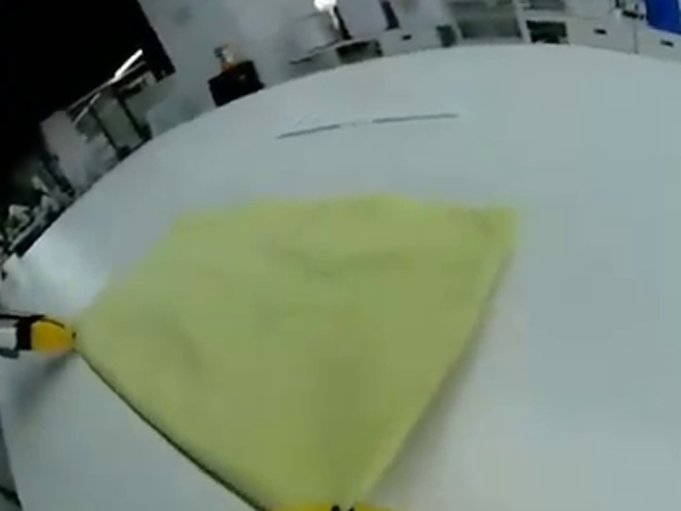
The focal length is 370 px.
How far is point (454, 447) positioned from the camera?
0.123m

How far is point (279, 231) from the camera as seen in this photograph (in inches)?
11.22

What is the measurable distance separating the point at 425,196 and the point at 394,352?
0.155 metres

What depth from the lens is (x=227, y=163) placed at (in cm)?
57.0

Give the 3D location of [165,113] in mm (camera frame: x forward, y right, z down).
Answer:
(1871, -990, -879)

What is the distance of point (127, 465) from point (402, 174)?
305 mm

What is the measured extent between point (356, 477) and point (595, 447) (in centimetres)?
9.3

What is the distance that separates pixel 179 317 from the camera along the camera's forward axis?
24.1cm

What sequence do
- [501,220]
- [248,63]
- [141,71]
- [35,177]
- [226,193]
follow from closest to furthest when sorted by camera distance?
[501,220] → [226,193] → [248,63] → [35,177] → [141,71]

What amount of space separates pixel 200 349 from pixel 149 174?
32.23 inches

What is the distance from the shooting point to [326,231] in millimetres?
254

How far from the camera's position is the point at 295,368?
16.4 cm

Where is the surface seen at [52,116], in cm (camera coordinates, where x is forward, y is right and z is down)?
(397.8, -415.5, -237.1)

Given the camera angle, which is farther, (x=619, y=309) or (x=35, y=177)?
(x=35, y=177)

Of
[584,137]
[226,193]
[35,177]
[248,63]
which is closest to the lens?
[584,137]

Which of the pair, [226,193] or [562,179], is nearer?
[562,179]

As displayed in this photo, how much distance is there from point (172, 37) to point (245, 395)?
11.754 ft

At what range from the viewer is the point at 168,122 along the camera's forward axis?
189.4 centimetres

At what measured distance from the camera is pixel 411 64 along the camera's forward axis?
74.5cm

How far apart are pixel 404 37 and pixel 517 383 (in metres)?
2.431

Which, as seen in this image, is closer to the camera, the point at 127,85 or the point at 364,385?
the point at 364,385

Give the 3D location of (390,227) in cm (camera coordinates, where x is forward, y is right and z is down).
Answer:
(23.2, 3.2, -1.8)

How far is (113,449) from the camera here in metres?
0.180
